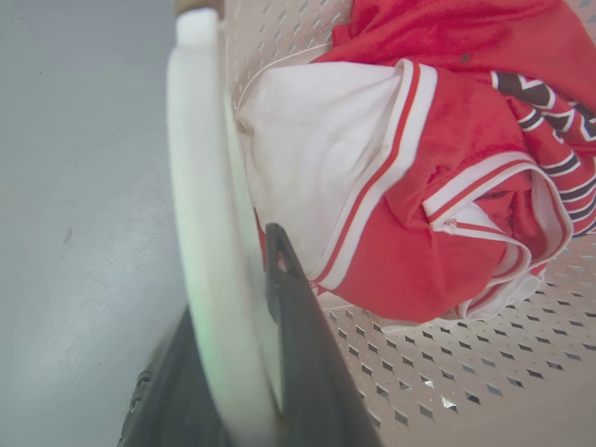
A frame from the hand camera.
> depth check: the surface at x=524, y=217 beyond the surface at x=145, y=15? Yes or no?
no
> how far the surface at x=524, y=217 from the surface at x=485, y=249
Tell me briefly.
Close to 3.7 cm.
> I'd like the distance from the camera to the surface at x=28, y=372. Tell me briefly.
Around 33.1 cm.
> Find the depth of the surface at x=80, y=53. Tell me briefly.
32.4 cm, roughly.
> Estimate depth: the surface at x=139, y=228. Tell me briefly.
Its depth is about 34.3 cm.
> Between the surface at x=444, y=138 and the surface at x=485, y=249, which is nearer the lens? Tell me briefly.
Pretty sure it's the surface at x=444, y=138.
